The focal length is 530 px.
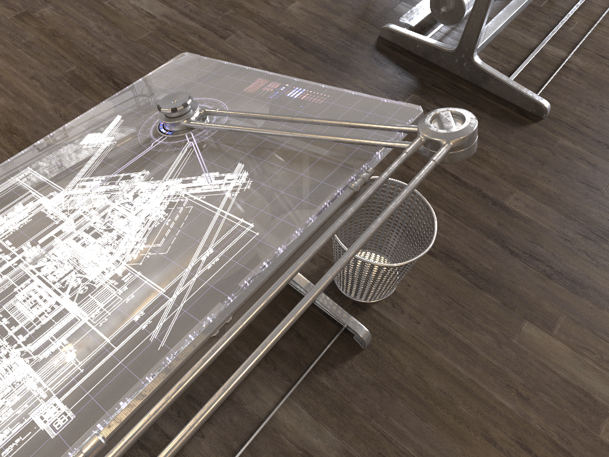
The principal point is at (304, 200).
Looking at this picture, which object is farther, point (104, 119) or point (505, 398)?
point (505, 398)

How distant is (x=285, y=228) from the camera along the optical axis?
1.01 meters

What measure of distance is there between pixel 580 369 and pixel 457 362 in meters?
0.43

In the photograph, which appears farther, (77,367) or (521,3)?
(521,3)

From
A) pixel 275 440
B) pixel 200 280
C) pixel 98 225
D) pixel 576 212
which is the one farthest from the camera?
pixel 576 212

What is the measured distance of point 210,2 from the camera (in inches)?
119

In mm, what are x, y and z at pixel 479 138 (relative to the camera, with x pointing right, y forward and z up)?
(821, 2470, 291)

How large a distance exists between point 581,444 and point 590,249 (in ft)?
2.58

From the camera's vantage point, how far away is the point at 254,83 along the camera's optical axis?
1.49 meters

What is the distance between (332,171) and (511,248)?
1.28m

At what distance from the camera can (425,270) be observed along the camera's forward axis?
2.02 meters

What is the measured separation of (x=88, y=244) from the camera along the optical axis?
1.09 meters

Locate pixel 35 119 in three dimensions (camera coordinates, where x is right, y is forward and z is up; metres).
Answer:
(-1.22, 2.39, 0.37)

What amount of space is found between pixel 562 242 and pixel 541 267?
172 millimetres

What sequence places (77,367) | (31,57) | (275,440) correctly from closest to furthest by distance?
(77,367) < (275,440) < (31,57)

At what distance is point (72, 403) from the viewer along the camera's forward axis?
2.66ft

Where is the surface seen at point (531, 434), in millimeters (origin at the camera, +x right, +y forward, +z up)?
(722, 1676, -743)

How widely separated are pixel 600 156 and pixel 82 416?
2430 millimetres

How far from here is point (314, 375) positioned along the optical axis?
1750mm

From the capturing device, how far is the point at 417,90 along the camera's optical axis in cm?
265

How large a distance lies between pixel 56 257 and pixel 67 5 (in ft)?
7.72

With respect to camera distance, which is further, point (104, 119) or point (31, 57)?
point (31, 57)

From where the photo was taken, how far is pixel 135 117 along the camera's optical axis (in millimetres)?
1476
